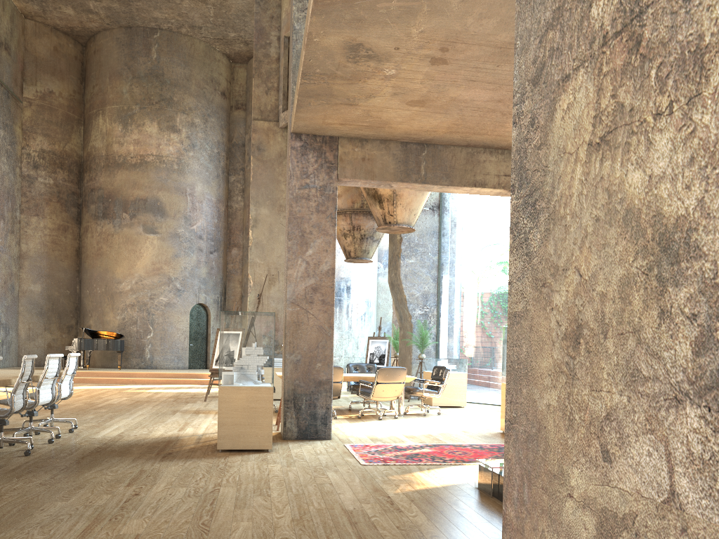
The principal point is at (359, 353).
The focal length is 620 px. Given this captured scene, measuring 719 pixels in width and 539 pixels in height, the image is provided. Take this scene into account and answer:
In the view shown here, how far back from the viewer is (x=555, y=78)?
3.58 ft

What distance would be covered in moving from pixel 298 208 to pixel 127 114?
15.5 metres

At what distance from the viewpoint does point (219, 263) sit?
2201 centimetres

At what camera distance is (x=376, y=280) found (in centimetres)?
2321

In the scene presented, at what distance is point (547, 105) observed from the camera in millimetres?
1118

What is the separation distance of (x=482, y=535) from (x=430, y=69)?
4352 mm

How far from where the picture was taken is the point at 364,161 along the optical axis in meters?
7.88

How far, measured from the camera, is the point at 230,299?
74.4 ft

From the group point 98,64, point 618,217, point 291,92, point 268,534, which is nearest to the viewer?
point 618,217

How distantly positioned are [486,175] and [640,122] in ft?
25.2

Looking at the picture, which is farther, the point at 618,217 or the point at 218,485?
the point at 218,485

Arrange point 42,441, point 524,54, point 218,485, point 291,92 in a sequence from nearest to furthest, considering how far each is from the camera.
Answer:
point 524,54, point 218,485, point 42,441, point 291,92

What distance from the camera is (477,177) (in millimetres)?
8123

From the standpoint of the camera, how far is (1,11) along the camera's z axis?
59.3 feet

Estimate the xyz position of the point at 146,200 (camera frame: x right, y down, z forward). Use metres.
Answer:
(-7.01, -5.02, 20.29)

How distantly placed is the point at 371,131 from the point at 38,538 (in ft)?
19.3

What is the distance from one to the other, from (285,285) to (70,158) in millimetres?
16885

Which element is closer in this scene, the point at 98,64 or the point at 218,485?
the point at 218,485

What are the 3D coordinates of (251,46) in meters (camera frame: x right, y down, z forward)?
(-3.73, -10.61, 21.38)

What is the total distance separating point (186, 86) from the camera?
68.0 feet

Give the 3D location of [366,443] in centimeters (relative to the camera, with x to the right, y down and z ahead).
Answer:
(8, 112, 758)

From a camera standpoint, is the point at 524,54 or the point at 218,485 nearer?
the point at 524,54

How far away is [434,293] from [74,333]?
13576mm
